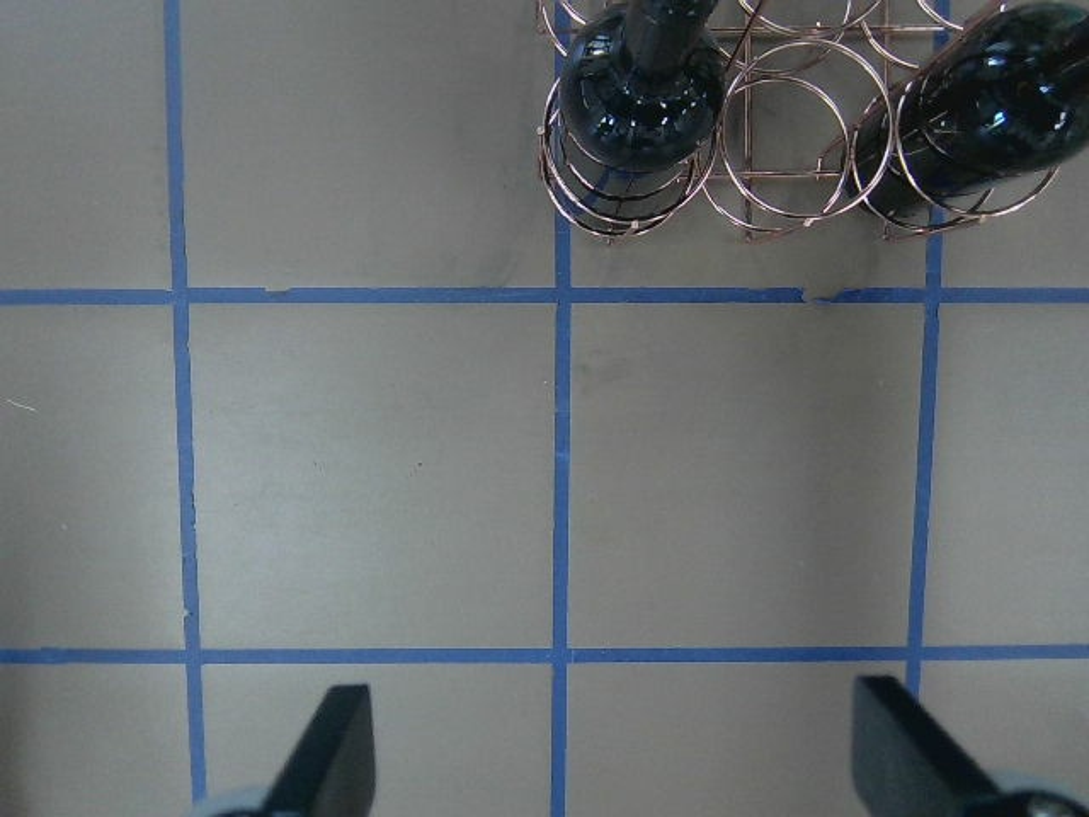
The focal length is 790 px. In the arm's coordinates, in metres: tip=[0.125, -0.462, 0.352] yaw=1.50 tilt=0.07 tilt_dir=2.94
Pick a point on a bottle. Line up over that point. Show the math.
Bottle: at (996, 111)
Spot straight below the gripper: (563, 475)
Error right in the image ~ 0.184 m
Error up in the image ~ 0.172 m
Image right, in the arm's axes = (cos(yaw), sin(yaw)) = (cos(1.50), sin(1.50)) = (0.071, 0.997)
Image up, in the arm's axes = (-sin(yaw), cos(yaw)) = (-0.997, 0.071)
Move = error right * image right + error up * image up = 0.184 * (0.071, 0.997) + 0.172 * (-0.997, 0.071) = (-0.158, 0.196) m
Target = tip + move = (0.125, -0.462) + (-0.158, 0.196) = (-0.033, -0.266) m
Length of the move = sqrt((-0.158)**2 + 0.196**2) = 0.252 m
Lined up before the move (within 0.02 m)? 0.252 >= 0.02, so no
